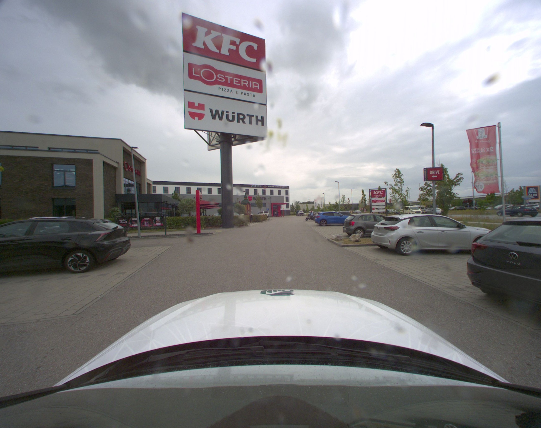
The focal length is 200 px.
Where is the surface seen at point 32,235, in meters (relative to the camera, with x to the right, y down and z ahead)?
(-6.41, 0.59, 5.37)

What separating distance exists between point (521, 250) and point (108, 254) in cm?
883

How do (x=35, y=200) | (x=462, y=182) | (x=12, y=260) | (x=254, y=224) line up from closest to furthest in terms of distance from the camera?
(x=12, y=260) → (x=462, y=182) → (x=35, y=200) → (x=254, y=224)

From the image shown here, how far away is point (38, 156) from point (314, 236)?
23522 mm

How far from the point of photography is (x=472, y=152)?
12247mm

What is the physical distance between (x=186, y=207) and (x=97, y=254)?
15687 mm

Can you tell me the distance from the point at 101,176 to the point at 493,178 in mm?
29413

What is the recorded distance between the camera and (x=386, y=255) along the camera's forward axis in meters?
6.98

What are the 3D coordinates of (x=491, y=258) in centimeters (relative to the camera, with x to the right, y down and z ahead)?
(340, 70, 317)

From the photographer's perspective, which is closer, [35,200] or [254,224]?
[35,200]

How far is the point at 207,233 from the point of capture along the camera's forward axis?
49.9 feet

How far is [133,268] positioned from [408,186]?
75.5 ft

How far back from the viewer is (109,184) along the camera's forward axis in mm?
20089

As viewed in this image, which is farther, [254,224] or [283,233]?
[254,224]

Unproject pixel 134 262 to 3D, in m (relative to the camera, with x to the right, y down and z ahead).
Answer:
(-4.57, 1.62, 6.63)

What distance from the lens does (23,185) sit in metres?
16.7

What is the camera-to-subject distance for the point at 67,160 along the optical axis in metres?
17.5

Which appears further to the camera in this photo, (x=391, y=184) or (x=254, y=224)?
(x=254, y=224)

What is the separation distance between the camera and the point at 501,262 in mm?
2993

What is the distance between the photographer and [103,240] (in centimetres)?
591

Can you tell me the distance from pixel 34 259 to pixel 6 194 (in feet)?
62.7

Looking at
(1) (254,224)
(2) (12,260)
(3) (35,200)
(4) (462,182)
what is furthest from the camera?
(1) (254,224)

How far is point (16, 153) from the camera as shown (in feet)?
54.4
